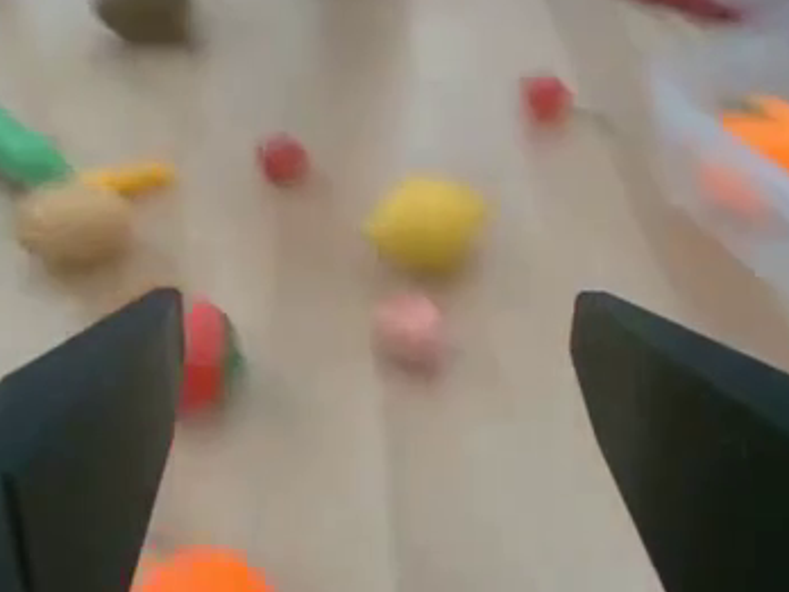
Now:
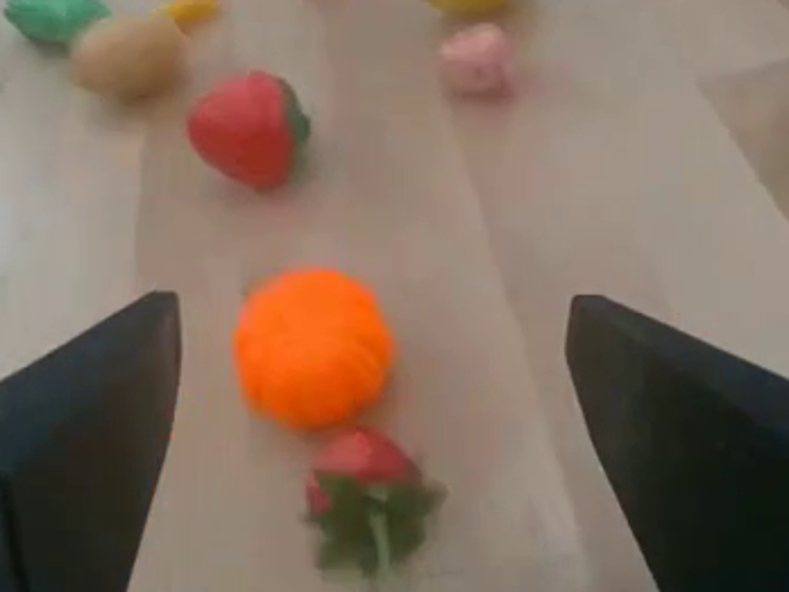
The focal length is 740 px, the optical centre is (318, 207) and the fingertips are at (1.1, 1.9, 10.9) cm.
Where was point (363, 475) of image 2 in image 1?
out of view
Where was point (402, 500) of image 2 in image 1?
out of view
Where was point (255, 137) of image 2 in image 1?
[187, 374]
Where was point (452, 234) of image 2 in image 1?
[357, 519]
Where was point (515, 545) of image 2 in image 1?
out of view
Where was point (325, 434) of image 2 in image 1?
out of view
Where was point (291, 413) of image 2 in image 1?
out of view
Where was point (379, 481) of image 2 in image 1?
out of view
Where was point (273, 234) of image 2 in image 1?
[187, 480]
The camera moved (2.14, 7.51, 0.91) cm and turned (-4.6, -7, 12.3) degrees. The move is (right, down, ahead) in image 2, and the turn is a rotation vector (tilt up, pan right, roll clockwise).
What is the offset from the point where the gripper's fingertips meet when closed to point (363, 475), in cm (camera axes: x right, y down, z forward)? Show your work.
Match in image 1: out of view, so can't triangulate
Depth by eye ≈ 19.6 cm
Right of the camera = (x - centre x) × depth / focal length = (363 - 318) × 19.6 / 740 = 1.2 cm
Down from the camera = (y - centre y) × depth / focal length = (475 - 207) × 19.6 / 740 = 7.1 cm
Offset = (right, down, depth) - fingertips = (1.2, 7.1, 19.6) - (1.1, 1.9, 10.9) = (0.1, 5.2, 8.7) cm
Between the fingers? no
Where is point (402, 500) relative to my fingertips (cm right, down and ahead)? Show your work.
Match in image 1: out of view, so can't triangulate
Depth by eye ≈ 19.7 cm
Right of the camera = (x - centre x) × depth / focal length = (402 - 318) × 19.7 / 740 = 2.2 cm
Down from the camera = (y - centre y) × depth / focal length = (500 - 207) × 19.7 / 740 = 7.8 cm
Offset = (right, down, depth) - fingertips = (2.2, 7.8, 19.7) - (1.1, 1.9, 10.9) = (1.1, 5.9, 8.8) cm
Between the fingers? no
